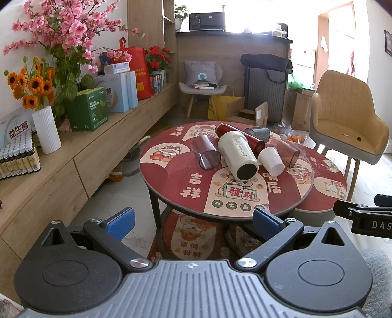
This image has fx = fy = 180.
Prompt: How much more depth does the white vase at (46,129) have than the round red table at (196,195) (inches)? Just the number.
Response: 5.6

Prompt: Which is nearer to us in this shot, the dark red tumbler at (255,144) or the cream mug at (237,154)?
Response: cream mug

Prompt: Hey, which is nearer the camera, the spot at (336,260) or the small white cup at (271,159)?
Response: spot at (336,260)

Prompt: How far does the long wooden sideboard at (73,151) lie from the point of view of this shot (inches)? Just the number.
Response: 24.5

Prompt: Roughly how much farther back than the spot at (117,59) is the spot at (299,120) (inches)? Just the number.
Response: 32.8

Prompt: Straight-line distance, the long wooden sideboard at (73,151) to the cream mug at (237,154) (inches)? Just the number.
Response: 24.3

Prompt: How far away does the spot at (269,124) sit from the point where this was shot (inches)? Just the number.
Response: 72.6

